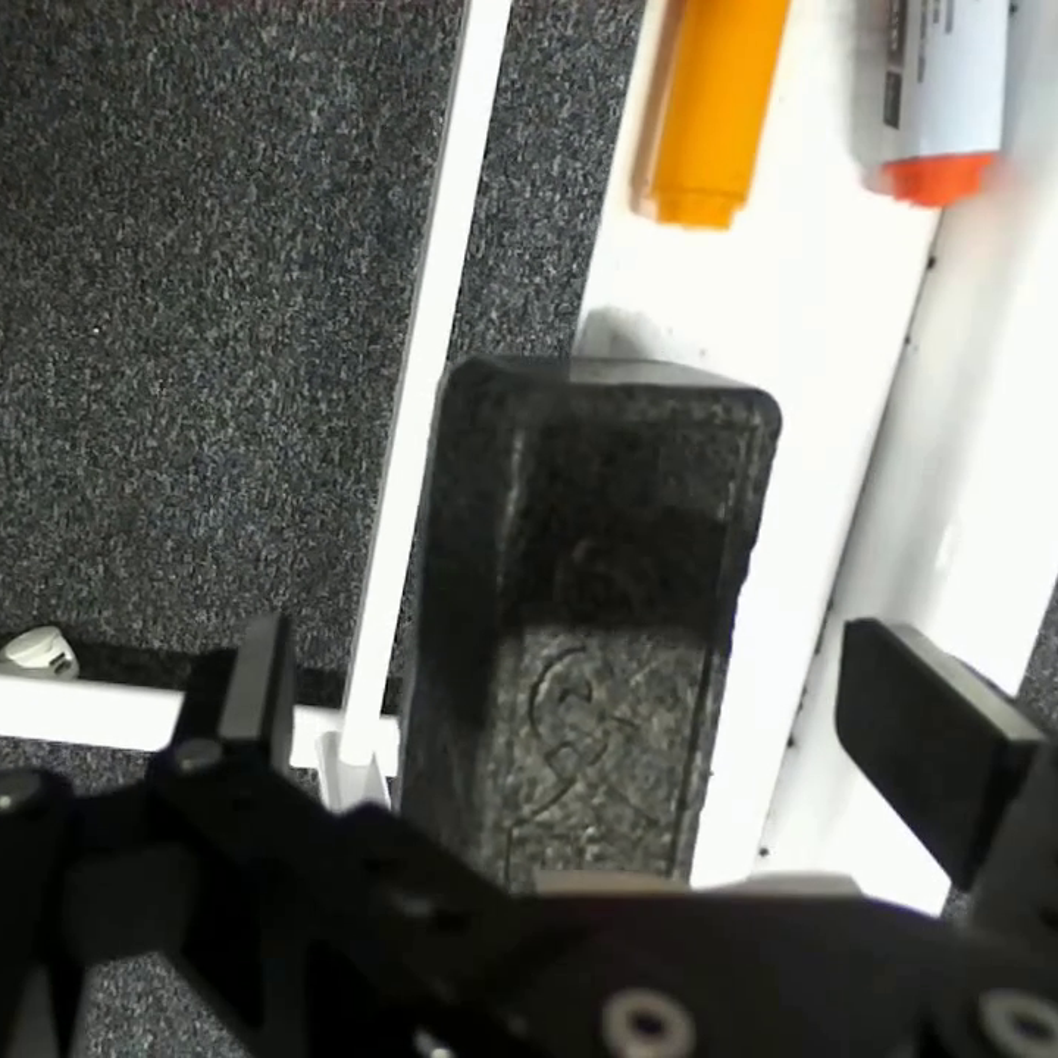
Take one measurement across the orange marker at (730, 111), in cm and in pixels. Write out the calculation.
Real size ~ 1.7 cm
Opposite edges: (667, 99), (765, 119)
Size in the image = sqrt((765 - 667)**2 + (119 - 99)**2) = 100 px
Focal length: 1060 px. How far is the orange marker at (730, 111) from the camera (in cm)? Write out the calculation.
Depth = focal length * real size / size in the image = 1060 * 1.7 / 100 = 18.0 cm
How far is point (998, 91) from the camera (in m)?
0.183
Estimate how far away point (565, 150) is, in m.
0.863
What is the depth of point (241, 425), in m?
0.903
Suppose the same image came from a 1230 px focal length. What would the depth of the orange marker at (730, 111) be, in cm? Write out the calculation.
Depth = focal length * real size / size in the image = 1230 * 1.7 / 100 = 20.9 cm
